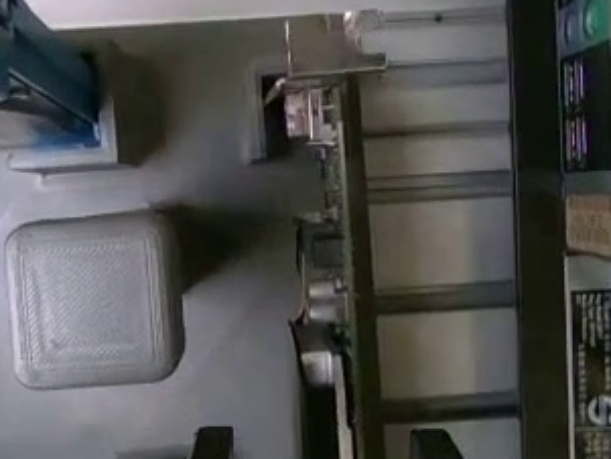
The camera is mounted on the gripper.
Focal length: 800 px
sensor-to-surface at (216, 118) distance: 27cm
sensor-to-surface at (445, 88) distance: 28cm
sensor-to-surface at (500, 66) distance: 28cm
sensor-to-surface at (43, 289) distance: 13cm
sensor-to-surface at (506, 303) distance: 29cm
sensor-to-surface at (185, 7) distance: 28cm
